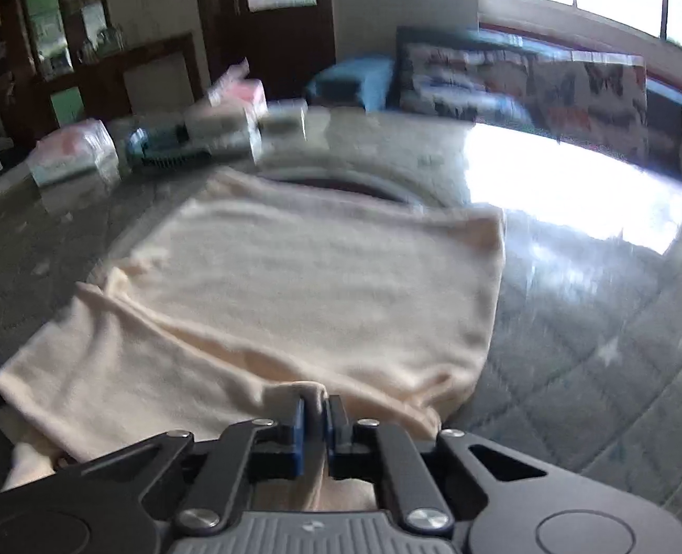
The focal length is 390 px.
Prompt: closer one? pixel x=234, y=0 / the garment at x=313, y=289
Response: The garment at x=313, y=289.

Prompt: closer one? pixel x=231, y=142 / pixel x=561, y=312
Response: Pixel x=561, y=312.

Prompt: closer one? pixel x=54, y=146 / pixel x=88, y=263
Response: Pixel x=88, y=263.

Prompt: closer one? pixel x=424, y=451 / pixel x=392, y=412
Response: Pixel x=424, y=451.

